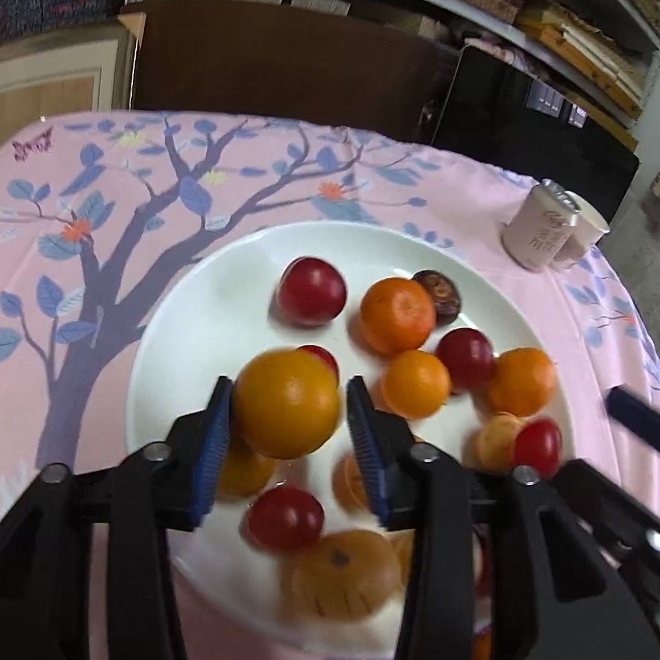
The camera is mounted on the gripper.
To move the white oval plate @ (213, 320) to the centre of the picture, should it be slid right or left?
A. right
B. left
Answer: A.
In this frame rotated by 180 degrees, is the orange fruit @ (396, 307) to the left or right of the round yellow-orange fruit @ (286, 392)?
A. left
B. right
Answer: A.
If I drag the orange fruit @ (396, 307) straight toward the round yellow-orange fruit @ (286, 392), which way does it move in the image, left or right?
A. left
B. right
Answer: A.
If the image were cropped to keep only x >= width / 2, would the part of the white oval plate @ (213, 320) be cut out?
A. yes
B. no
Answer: A.
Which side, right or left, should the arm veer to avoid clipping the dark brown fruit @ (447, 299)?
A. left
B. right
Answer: A.
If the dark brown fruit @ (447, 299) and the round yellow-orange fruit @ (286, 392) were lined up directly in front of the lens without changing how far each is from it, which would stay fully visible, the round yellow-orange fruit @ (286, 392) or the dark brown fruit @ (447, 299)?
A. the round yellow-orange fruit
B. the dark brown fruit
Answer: A.
